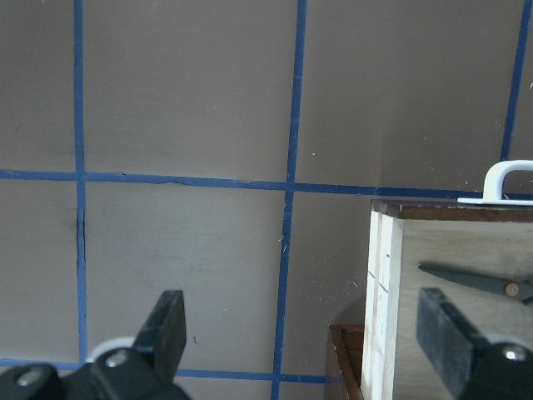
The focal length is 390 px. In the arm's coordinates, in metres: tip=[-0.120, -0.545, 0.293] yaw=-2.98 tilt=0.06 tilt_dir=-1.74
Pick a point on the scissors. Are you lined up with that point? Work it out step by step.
Scissors: at (519, 291)
Where the gripper would land: (284, 194)
Error right in the picture ~ 0.199 m
Error up in the picture ~ -0.069 m
Picture right, in the arm's axes = (cos(yaw), sin(yaw)) = (cos(-2.98), sin(-2.98)) = (-0.987, -0.161)
Picture up, in the arm's axes = (-sin(yaw), cos(yaw)) = (0.161, -0.987)
Move = error right * picture right + error up * picture up = 0.199 * (-0.987, -0.161) + (-0.069) * (0.161, -0.987) = (-0.208, 0.036) m
New position = tip + move = (-0.120, -0.545) + (-0.208, 0.036) = (-0.328, -0.509) m
Length of the move = sqrt((-0.208)**2 + 0.036**2) = 0.211 m
Lined up (within 0.02 m)? 0.211 >= 0.02, so no
